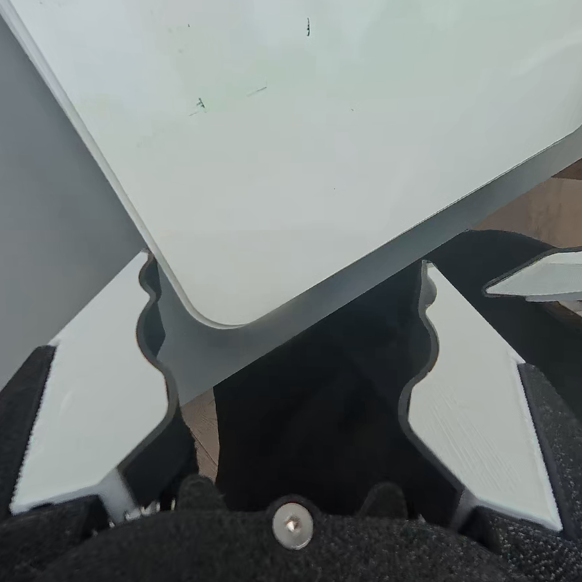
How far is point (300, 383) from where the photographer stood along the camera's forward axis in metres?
0.243

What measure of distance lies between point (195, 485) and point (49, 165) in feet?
0.473

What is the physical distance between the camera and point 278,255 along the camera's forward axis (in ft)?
0.471

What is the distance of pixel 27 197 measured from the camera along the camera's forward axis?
145 mm

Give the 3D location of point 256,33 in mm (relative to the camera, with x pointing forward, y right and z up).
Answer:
(113, -11, 80)

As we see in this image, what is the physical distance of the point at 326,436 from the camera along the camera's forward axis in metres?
0.235

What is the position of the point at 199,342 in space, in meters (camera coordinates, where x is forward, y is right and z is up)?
(0.201, -0.052, -0.029)

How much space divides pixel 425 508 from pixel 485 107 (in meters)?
0.163

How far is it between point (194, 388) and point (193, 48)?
0.550ft

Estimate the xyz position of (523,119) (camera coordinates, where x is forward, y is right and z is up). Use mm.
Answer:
(173, 109, 80)

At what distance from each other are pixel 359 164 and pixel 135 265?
0.305ft

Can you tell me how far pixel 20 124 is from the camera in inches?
5.37

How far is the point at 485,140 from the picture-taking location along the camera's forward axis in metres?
0.168

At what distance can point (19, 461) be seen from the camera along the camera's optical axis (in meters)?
0.063

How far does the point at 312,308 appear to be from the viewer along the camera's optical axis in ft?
0.743

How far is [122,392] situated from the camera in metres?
0.076
